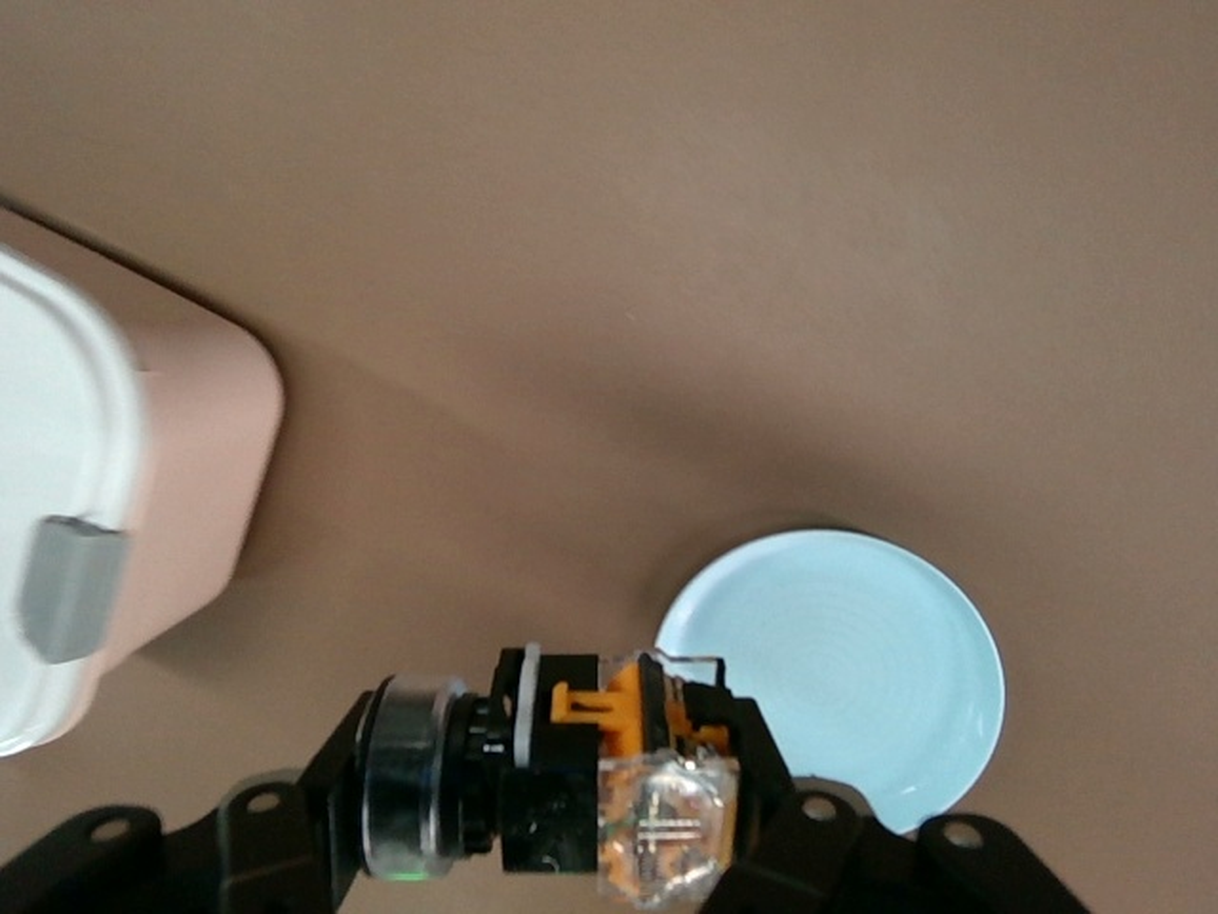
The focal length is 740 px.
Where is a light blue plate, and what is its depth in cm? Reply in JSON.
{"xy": [868, 665], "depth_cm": 40.8}
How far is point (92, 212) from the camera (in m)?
0.456
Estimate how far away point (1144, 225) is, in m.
0.343
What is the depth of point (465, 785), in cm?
12.4
